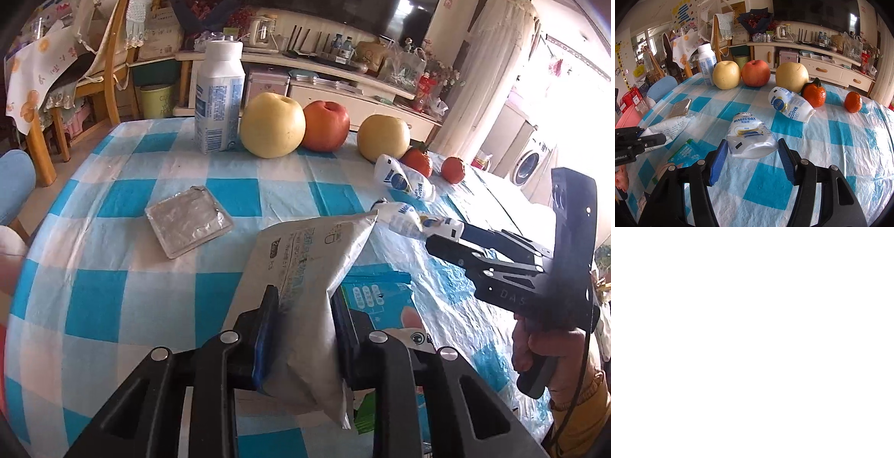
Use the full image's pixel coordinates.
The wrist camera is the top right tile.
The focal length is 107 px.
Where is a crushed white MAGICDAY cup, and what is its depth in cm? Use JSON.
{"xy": [751, 136], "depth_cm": 11.0}
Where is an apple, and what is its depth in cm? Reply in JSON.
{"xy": [756, 73], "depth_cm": 24.5}
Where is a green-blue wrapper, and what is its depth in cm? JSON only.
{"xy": [688, 153], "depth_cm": 12.8}
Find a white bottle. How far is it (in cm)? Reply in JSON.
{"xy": [706, 64], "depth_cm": 26.0}
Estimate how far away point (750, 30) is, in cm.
104.3
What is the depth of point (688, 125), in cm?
20.0
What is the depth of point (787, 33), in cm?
97.9
